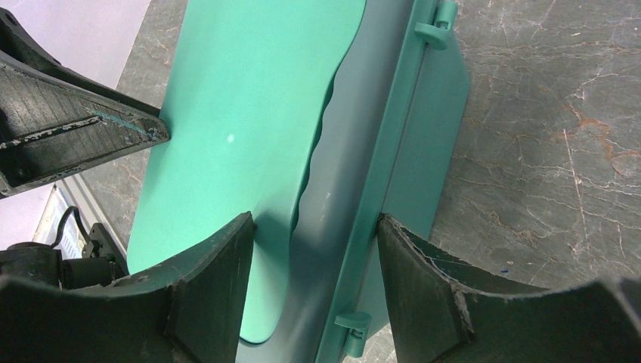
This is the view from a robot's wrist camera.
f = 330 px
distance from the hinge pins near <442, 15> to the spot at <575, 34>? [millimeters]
The actual distance between the hinge pins near <442, 15> and the spot at <575, 34> is close to 148 millimetres.
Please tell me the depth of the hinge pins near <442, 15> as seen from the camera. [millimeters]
The depth of the hinge pins near <442, 15> is 141 millimetres.
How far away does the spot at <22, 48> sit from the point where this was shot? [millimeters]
The depth of the spot at <22, 48> is 193 millimetres.
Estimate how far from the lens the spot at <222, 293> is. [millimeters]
The distance from the camera to the spot at <222, 293> comes out to 98 millimetres.
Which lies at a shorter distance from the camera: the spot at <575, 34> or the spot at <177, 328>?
Between the spot at <575, 34> and the spot at <177, 328>, the one closer to the camera is the spot at <177, 328>.
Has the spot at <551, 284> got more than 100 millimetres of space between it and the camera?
yes
